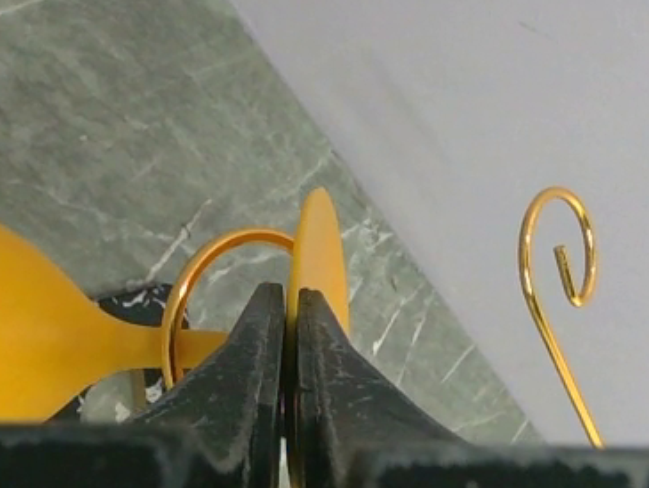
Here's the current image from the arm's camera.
Looking at this photo, what's the depth of the spot at pixel <130, 191> (cm)? Leave out the unit.
Answer: 45.5
Which is farther from the spot the photo was taken from, the spot at pixel <479, 13> or the spot at pixel <415, 485>?
Answer: spot at pixel <479, 13>
Calculate the distance from the spot at pixel <415, 485> to the spot at pixel <516, 405>. Give it in cm. Leave out the unit.
Answer: 80.7
